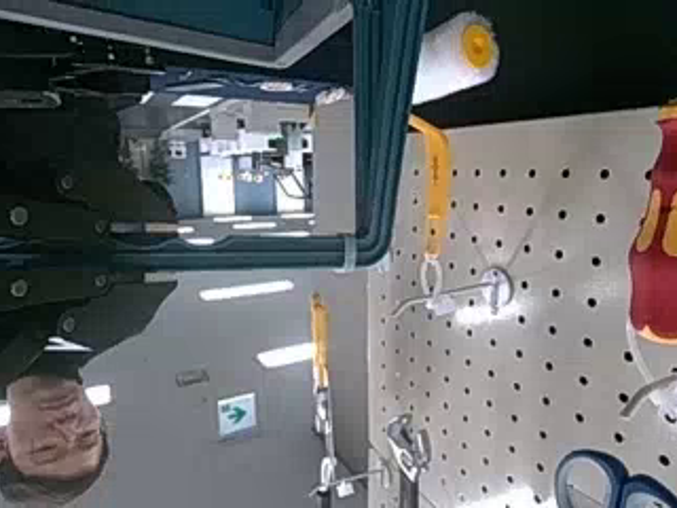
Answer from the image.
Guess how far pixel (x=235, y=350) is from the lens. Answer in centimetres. It's roughly 360.1 cm from the lens.
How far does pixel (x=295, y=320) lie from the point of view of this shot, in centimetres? I'd estimate 397.3 cm.
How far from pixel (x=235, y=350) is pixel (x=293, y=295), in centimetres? Somewhere around 75.3 cm.
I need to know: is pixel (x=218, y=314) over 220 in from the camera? nope
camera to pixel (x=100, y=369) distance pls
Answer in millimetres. About 3207 mm.
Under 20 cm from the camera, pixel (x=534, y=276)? nope
